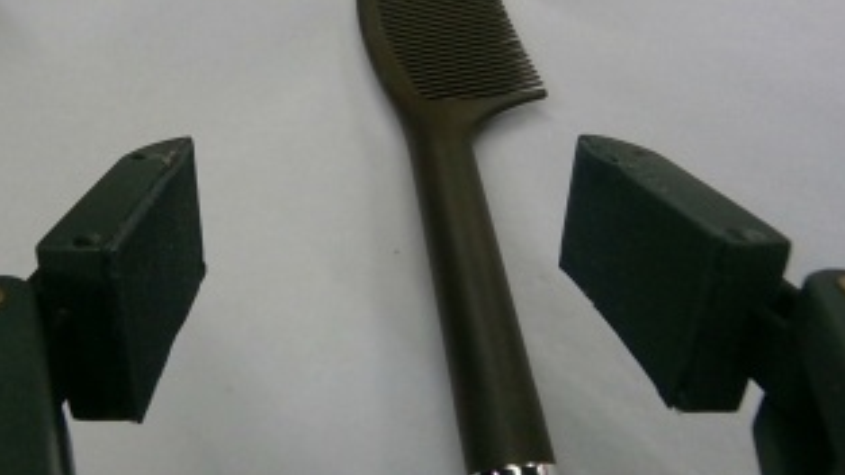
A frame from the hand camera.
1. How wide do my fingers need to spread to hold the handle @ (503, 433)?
1.8 cm
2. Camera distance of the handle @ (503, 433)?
12.2 cm
